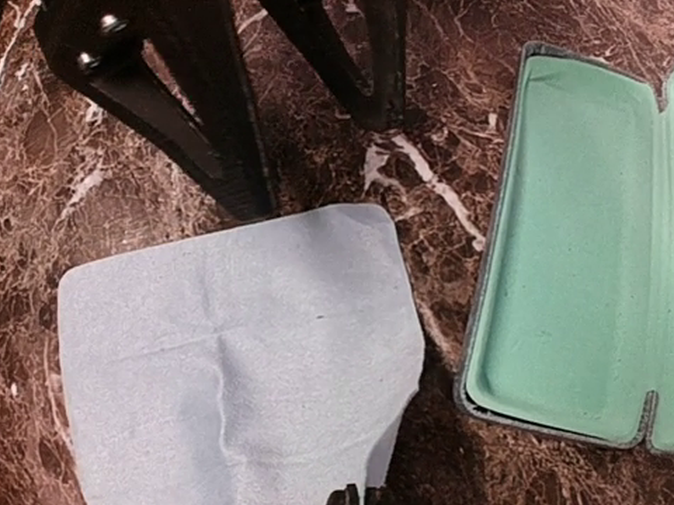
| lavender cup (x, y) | Not in this picture. |
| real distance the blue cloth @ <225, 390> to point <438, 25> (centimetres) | 18.9 |
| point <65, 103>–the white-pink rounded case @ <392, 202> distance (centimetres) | No white-pink rounded case in view. |
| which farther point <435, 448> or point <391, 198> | point <391, 198> |
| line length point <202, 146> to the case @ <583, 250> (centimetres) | 13.8 |
